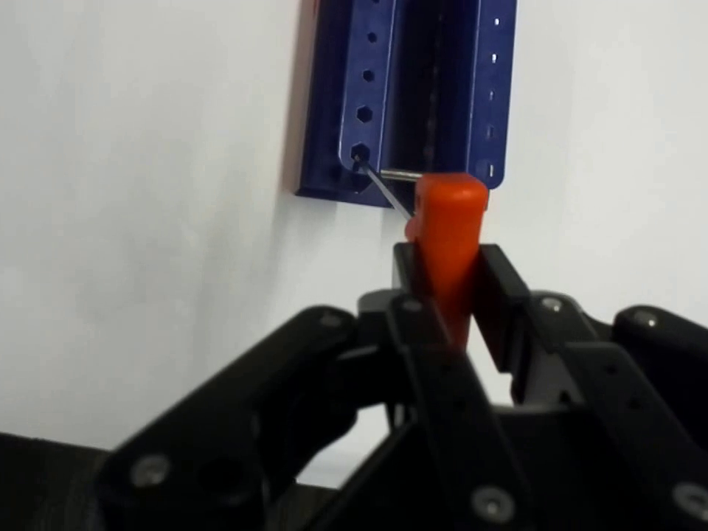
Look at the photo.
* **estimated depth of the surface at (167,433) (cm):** 9
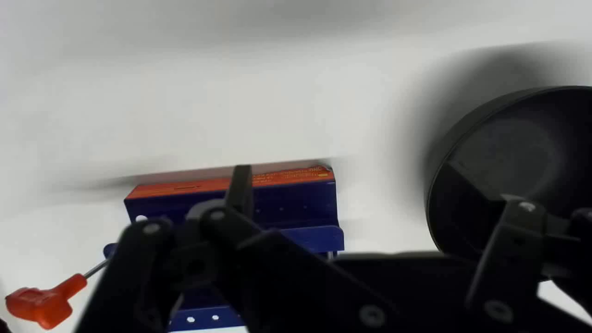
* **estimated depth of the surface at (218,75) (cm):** 26
